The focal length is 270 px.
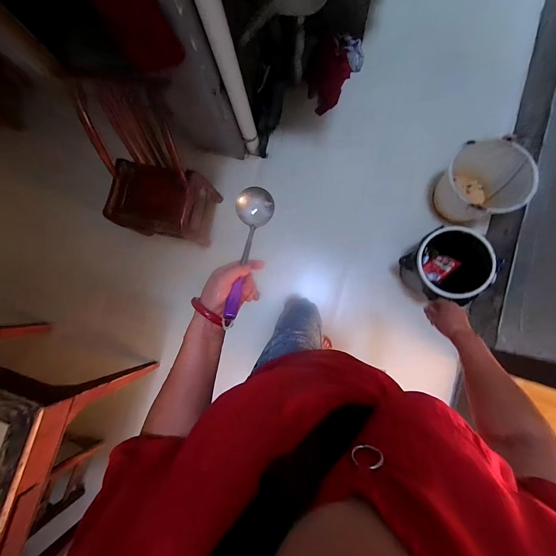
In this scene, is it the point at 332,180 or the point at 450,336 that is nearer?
the point at 450,336

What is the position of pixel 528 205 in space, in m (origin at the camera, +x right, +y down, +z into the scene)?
(0.987, -0.284, 1.054)

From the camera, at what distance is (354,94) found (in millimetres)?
1355

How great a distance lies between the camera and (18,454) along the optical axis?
69.9 cm

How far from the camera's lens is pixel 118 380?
1.07 metres

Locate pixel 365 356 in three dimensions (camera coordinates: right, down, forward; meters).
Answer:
(0.457, 0.410, 1.399)

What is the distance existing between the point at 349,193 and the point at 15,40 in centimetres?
175.7

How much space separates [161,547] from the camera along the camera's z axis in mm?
165

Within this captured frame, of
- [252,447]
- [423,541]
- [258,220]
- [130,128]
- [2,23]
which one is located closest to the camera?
[423,541]

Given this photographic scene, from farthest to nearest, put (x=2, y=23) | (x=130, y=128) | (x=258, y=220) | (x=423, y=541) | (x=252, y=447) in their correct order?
1. (x=2, y=23)
2. (x=130, y=128)
3. (x=258, y=220)
4. (x=252, y=447)
5. (x=423, y=541)

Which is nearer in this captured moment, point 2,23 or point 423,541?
point 423,541

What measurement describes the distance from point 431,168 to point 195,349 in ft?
4.29

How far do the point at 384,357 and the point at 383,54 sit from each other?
154.1 cm

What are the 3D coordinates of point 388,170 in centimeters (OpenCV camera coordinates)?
(54.4, -53.1, 131.5)

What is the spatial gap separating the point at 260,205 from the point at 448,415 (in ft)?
1.34

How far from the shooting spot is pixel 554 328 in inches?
32.28

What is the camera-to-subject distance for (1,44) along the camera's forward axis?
48.55 inches

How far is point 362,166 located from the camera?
4.444 ft

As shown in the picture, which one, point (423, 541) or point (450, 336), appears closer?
point (423, 541)

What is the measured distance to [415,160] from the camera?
1240 mm

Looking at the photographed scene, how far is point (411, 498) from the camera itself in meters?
0.17

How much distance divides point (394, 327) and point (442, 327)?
86.3cm

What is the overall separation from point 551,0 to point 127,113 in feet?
6.42
